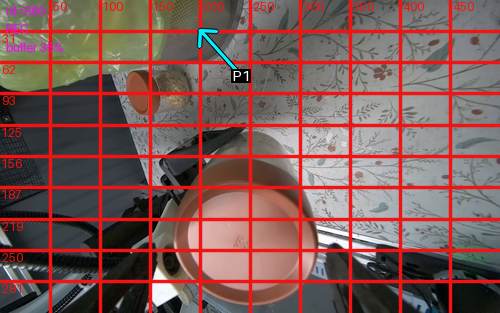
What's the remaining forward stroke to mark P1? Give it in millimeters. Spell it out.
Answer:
two hundred fifty millimetres
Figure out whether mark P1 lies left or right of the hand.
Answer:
left
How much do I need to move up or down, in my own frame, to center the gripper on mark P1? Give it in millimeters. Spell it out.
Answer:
up one hundred twenty-five millimetres
